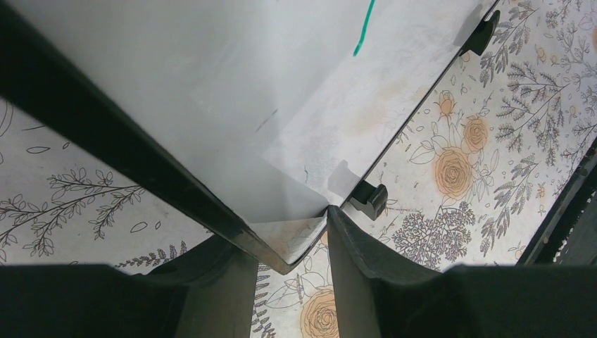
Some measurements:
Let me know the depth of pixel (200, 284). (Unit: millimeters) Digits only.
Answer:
55
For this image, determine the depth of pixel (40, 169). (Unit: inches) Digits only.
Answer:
6
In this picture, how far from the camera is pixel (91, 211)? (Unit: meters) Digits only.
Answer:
0.15
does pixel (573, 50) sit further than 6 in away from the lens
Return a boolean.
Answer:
true
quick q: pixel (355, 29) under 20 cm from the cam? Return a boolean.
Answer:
true
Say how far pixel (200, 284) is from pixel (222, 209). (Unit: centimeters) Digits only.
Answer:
2
